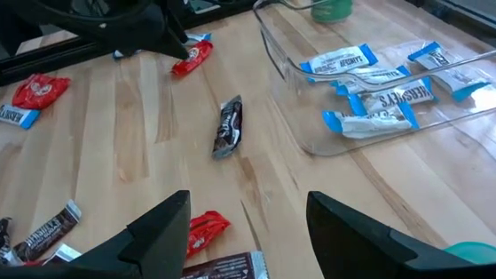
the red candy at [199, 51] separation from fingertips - 39.6cm.
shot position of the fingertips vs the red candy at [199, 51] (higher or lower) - Lower.
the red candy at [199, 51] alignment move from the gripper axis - 5.8cm left / 5.3cm up.
